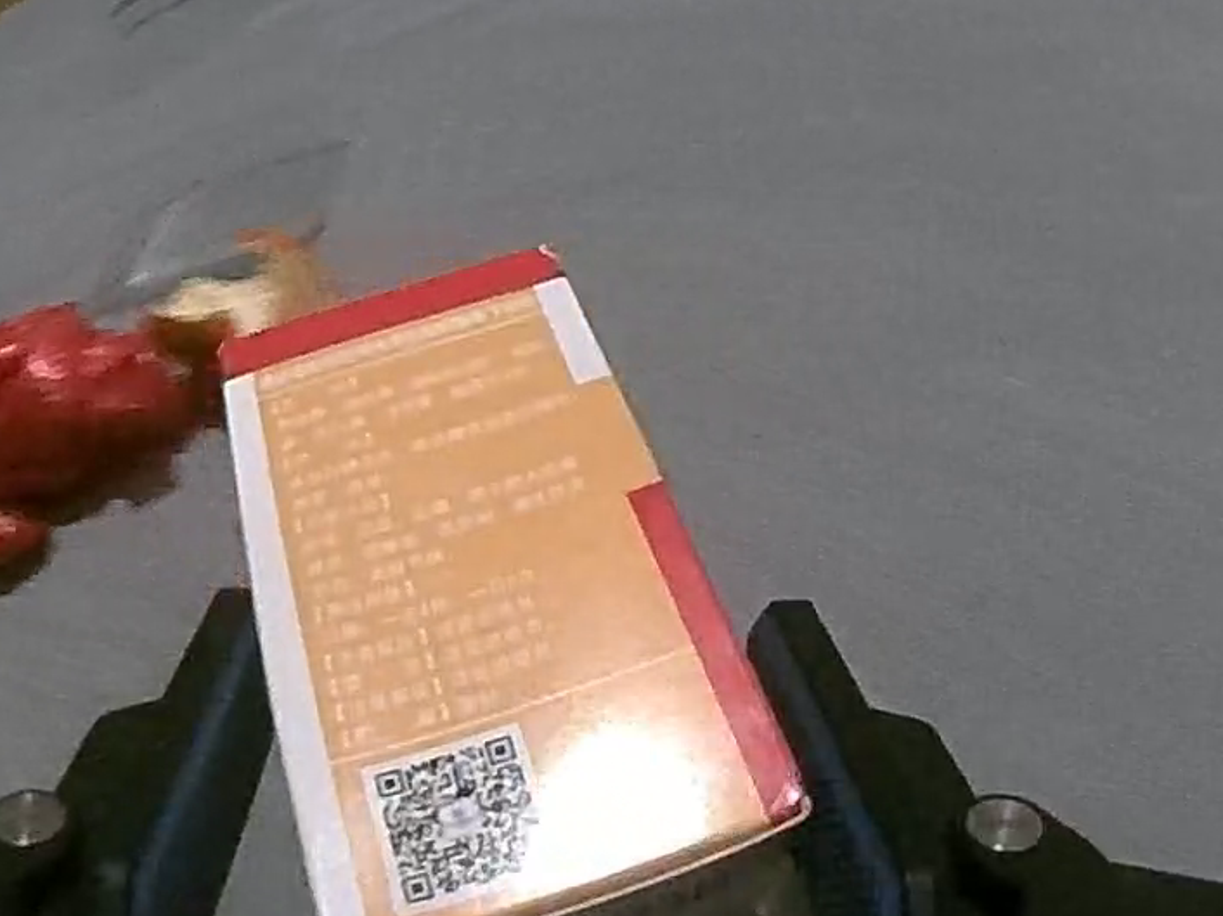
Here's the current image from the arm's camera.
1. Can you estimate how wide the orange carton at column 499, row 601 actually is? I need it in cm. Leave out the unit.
4
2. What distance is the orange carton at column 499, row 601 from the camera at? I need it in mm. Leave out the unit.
104
